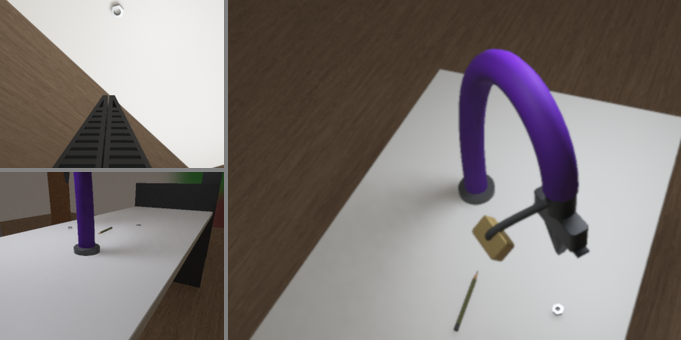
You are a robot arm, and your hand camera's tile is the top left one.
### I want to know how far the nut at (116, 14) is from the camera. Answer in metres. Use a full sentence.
In camera coordinates, the nut at (116, 14) has a depth of 0.32 m.

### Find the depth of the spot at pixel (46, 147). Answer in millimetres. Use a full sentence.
The estimated depth of the spot at pixel (46, 147) from the camera is 2015 mm.

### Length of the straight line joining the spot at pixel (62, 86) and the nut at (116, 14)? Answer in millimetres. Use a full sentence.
Going straight from the spot at pixel (62, 86) to the nut at (116, 14) covers 1193 mm.

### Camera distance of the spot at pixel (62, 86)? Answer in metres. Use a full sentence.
The spot at pixel (62, 86) appears at a camera distance of 1.45 m.

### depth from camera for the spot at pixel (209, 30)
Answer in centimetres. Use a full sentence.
The spot at pixel (209, 30) lies at roughly 34 cm from the camera.

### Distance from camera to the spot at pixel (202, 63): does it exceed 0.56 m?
nope

